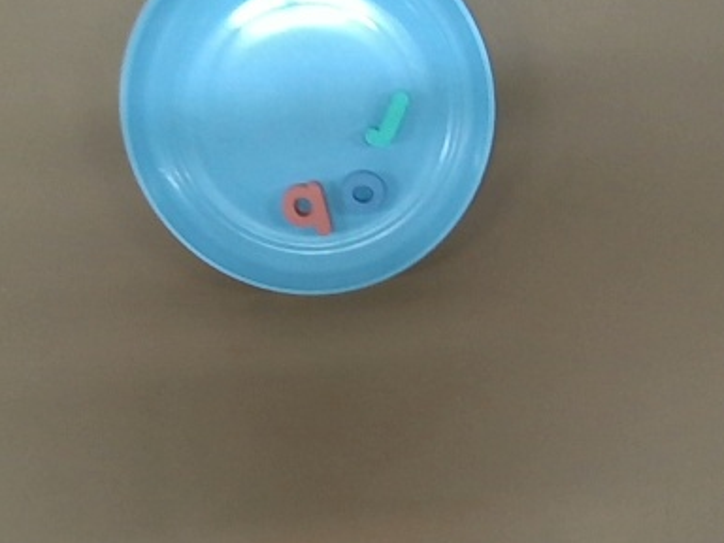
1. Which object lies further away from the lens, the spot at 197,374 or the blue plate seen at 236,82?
Between the spot at 197,374 and the blue plate seen at 236,82, the one lying at greater depth is the spot at 197,374.
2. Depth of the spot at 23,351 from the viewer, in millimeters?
The spot at 23,351 is at a depth of 457 mm.
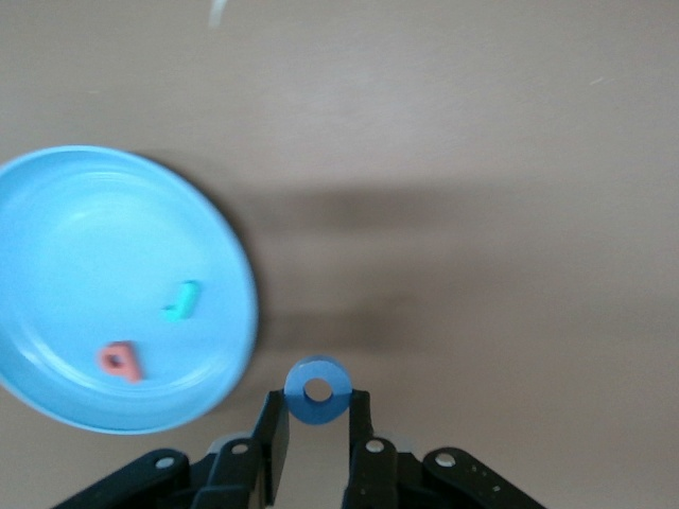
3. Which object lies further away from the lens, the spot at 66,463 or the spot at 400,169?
Between the spot at 66,463 and the spot at 400,169, the one lying at greater depth is the spot at 66,463.
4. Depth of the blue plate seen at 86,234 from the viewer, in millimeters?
The blue plate seen at 86,234 is at a depth of 272 mm.
